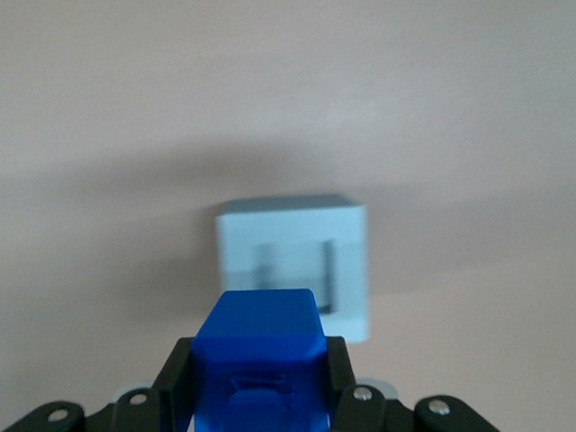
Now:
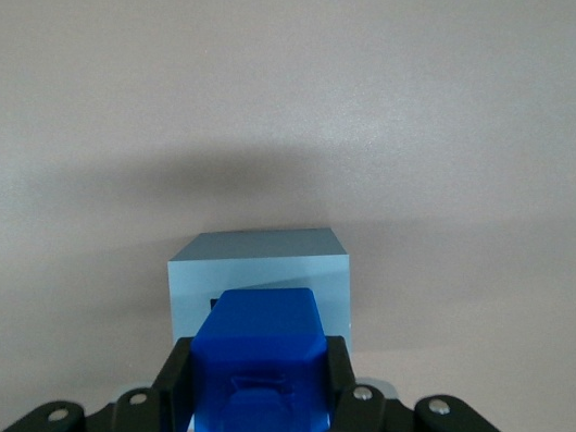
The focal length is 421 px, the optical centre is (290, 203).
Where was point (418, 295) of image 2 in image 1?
[412, 249]
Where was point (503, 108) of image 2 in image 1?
[478, 88]
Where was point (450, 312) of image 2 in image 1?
[439, 263]
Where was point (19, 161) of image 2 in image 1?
[64, 147]
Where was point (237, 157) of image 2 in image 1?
[255, 136]
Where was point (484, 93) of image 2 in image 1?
[461, 75]
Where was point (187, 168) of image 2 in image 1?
[212, 147]
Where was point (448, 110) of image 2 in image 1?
[432, 91]
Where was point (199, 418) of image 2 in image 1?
on the gripper
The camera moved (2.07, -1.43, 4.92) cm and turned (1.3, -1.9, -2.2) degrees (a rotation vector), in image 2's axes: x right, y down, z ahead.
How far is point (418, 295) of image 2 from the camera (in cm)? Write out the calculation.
Same point in image 1: (412, 249)
Lens distortion: small
Corrected for the turn = (412, 249) rotated by (-1.3, 1.9, 2.2) degrees = (426, 264)
Parallax in y = 264 - 295 = -31 px
Pixels from centre = 264 - 203 = 61 px
Depth = (focal length · move down - pixels from centre · move ahead) / parallax = (421 · (-1.43) - 61 · 4.92) / (-31) = (-602.03 - 300.12) / (-31) = -902.15 / (-31) = 29.1 cm
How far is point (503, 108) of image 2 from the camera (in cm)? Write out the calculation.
Same point in image 1: (478, 88)
Lens distortion: small
Corrected for the turn = (478, 88) rotated by (-1.3, 1.9, 2.2) degrees = (498, 104)
Parallax in x = 498 - 503 = -5 px, too small to triangulate
Depth ≈ 28.2 cm
